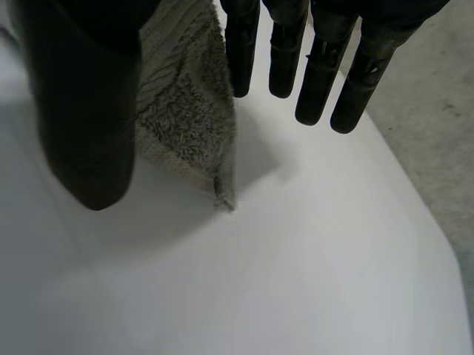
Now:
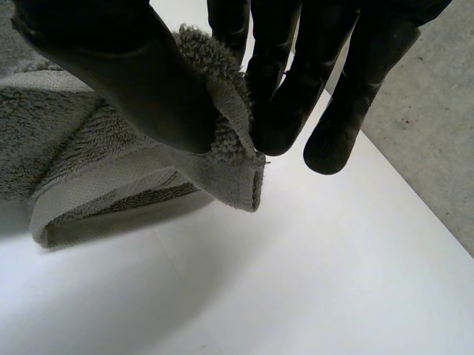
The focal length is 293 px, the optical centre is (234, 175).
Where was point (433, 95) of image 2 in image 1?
out of view
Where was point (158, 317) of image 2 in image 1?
out of view
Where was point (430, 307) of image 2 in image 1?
[377, 202]
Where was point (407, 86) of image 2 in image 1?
out of view
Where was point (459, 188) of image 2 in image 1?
[407, 99]
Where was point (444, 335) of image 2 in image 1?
[389, 231]
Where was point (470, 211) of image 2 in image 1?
[413, 126]
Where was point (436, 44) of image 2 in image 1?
out of view
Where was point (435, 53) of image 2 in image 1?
out of view
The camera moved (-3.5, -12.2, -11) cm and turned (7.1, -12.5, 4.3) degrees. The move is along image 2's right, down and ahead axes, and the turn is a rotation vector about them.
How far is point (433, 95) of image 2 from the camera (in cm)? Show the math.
Match in image 1: out of view, so can't triangulate
Depth by eye ≈ 53.8 cm
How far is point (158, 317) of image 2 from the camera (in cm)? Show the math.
Match in image 1: out of view, so can't triangulate
Depth by eye ≈ 20.8 cm
